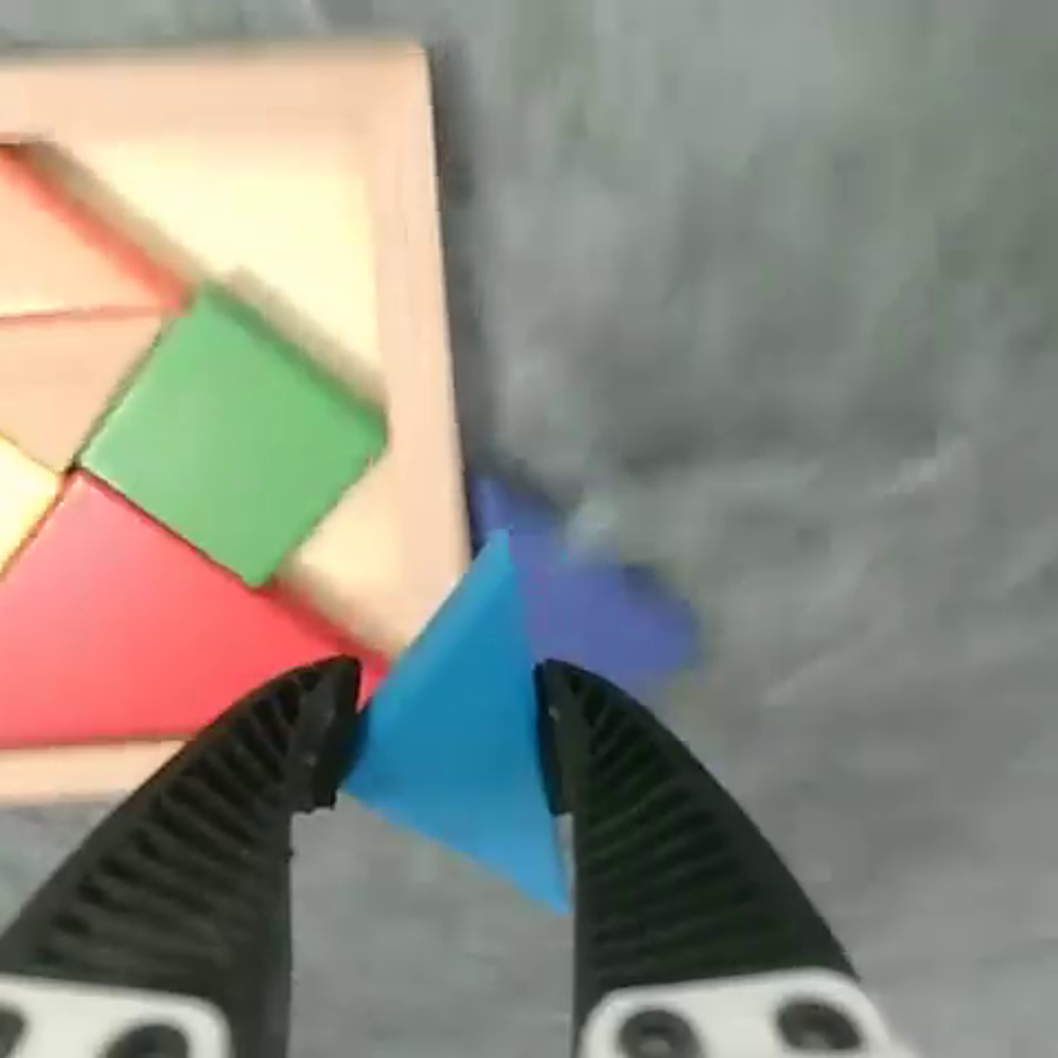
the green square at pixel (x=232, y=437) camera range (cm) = 17
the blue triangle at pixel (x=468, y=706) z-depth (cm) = 12
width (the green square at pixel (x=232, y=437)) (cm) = 4
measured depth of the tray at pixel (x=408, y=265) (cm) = 16
